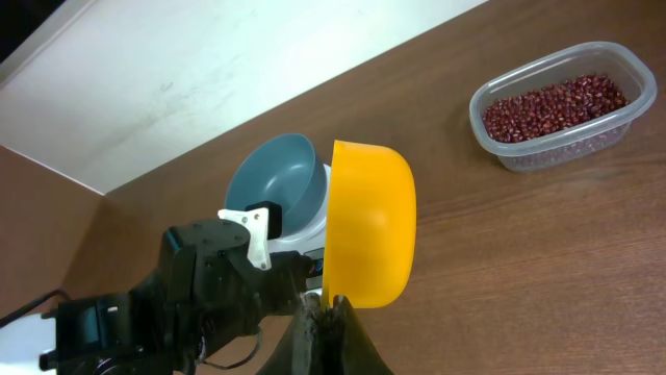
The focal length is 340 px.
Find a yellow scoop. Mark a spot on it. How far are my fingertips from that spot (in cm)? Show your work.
Where the fingertips would meet: pixel (329, 311), depth ≈ 9.5 cm
Yellow scoop: pixel (370, 225), depth ≈ 10.0 cm
Forward = object depth − fingertip depth = 10.0 − 9.5 = 0.5 cm
Right of the fingertips ≈ 1.2 cm
Down from the fingertips ≈ -2.3 cm
Total distance = √(forward² + right² + down²) = √(0.5² + 1.2² + (-2.3)²) = 2.6 cm
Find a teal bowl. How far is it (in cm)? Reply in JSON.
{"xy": [277, 182], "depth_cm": 57.2}
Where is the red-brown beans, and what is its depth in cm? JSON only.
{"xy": [558, 109], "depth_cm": 38.0}
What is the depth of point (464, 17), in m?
0.627
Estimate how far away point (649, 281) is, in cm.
29.8
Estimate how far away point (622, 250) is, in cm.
32.0
